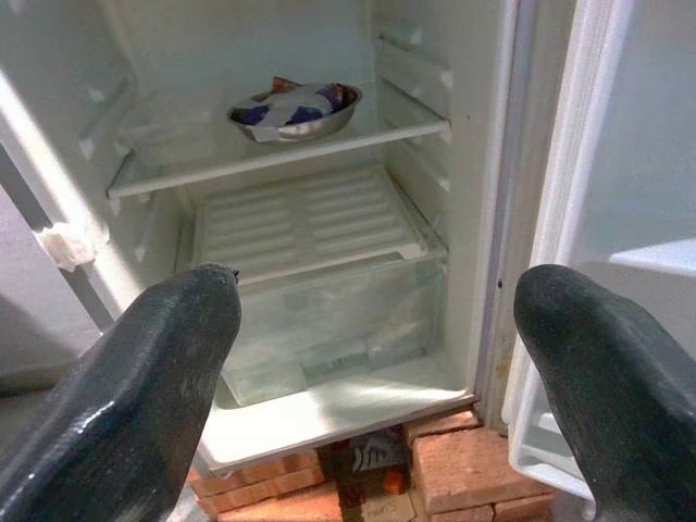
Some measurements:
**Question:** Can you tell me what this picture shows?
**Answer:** It shows the inside of an open, mostly empty white refrigerator propped on bricks, with a metal bowl holding a package on its shelf and two dark gripper fingers in front.

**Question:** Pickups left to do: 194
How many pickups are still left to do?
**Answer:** There are 194 pickups left to do.

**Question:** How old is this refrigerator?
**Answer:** I can't tell its age from the photo.

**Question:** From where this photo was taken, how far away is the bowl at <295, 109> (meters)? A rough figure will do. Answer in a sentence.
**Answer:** The distance between the camera and the bowl at <295, 109> comes out to 0.52 metres.

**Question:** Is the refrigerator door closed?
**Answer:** No, the door is open.

